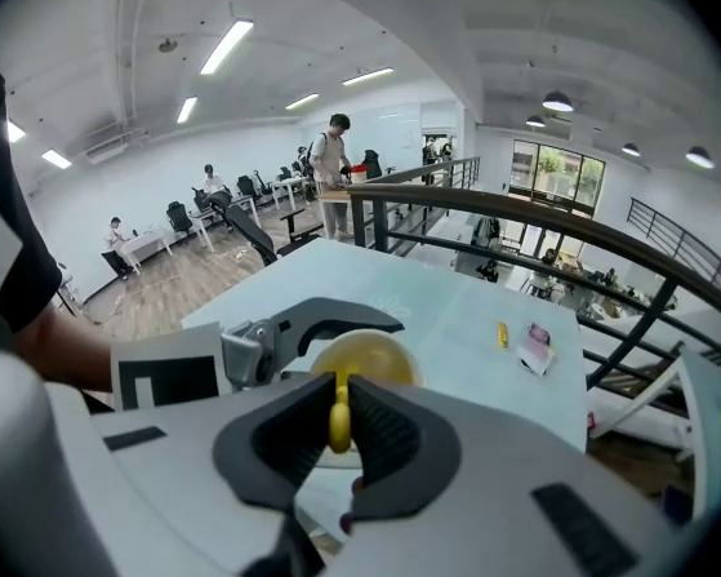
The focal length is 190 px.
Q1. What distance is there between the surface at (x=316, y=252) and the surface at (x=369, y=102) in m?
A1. 5.01

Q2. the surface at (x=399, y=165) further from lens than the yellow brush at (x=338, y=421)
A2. yes

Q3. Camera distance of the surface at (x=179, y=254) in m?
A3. 3.21

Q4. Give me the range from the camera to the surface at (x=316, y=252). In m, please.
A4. 0.90

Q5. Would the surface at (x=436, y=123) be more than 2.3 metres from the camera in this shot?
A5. yes

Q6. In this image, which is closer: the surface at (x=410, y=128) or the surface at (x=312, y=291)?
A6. surface at (x=312, y=291)

